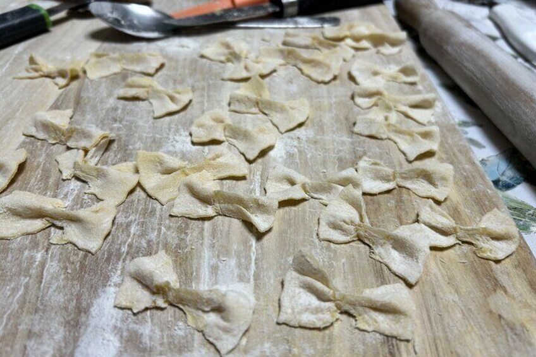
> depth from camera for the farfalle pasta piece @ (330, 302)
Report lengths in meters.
The farfalle pasta piece @ (330, 302) is at a depth of 0.246 meters.
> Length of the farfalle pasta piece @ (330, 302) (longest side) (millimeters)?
The real-world length of the farfalle pasta piece @ (330, 302) comes to approximately 53 millimeters.
